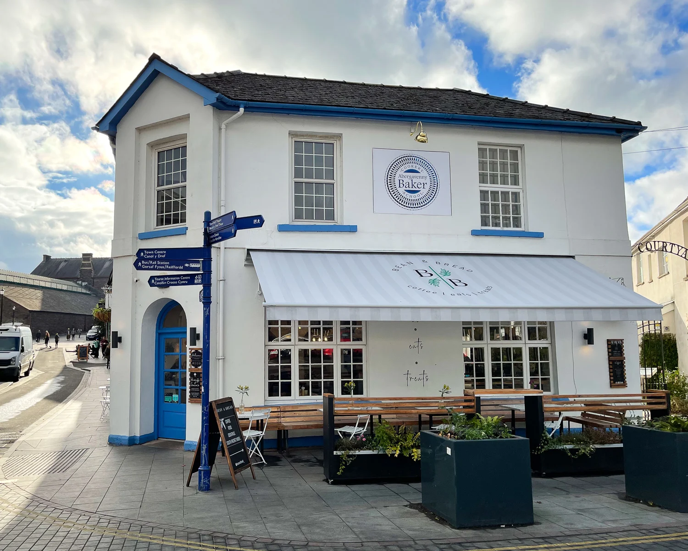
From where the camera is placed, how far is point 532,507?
261 inches

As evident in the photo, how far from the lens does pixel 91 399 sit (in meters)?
20.0

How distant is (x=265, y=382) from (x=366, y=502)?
168 inches

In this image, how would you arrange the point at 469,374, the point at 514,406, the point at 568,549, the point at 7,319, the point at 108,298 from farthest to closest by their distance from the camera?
the point at 7,319 → the point at 108,298 → the point at 469,374 → the point at 514,406 → the point at 568,549

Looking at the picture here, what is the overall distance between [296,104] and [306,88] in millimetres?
2179

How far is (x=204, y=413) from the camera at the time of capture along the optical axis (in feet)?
26.8

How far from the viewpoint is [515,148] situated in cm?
1302

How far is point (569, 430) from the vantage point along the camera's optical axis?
1025cm

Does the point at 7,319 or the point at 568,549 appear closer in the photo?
the point at 568,549

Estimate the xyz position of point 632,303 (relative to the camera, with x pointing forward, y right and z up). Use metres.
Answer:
(10.69, 5.36, -0.52)

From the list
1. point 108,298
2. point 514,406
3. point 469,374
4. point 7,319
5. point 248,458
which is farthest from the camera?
point 7,319

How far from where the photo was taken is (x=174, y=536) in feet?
20.3

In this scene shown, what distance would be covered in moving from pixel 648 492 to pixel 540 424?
1840 millimetres

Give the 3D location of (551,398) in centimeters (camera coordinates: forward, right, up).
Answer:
(953, 344, -204)

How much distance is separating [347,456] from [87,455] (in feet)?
17.5

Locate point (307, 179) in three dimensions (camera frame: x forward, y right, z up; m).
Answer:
(11.89, -0.76, 1.99)

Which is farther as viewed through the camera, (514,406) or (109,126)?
(109,126)

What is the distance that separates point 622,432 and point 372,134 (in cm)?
734

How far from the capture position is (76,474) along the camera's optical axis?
30.0 feet

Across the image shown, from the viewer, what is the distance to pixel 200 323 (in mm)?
10977

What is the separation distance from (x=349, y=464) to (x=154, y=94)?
8.48 m

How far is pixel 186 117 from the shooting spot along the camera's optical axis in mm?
11633

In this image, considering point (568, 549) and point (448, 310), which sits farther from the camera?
point (448, 310)
